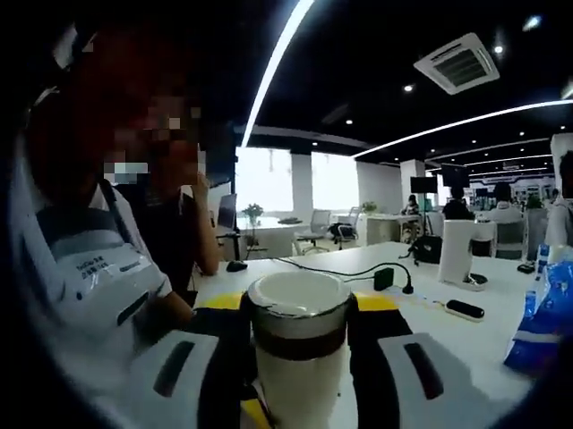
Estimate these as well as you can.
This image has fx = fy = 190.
**The lid at column 298, row 299 vs pixel column 380, row 237: is the first one farther from the camera? Yes or no?**
No.

**Compute the depth of pixel column 391, row 201 in camera coordinates. Round it. Reply in plain English.**
That's 19 ft.

**Which of pixel column 280, row 365 and pixel column 297, row 174 is at the greater distance from the camera? Reply in plain English.**
Pixel column 297, row 174 is more distant.

**Find which of pixel column 385, row 169 and pixel column 289, row 361 lies farther from the camera. Reply in plain English.**
Pixel column 385, row 169, it's more distant.

**Now find how far pixel column 385, row 169 is from the lid at column 298, row 299. Round it. Reply in plain English.**
Close to 21 ft.

**Distance from pixel column 297, row 174 to pixel column 391, row 201? Round it. Reply in plain English.**
Roughly 10 ft in a straight line.

**0.1 ft — is pixel column 291, row 304 closer than that to the camera? Yes or no?**
No.

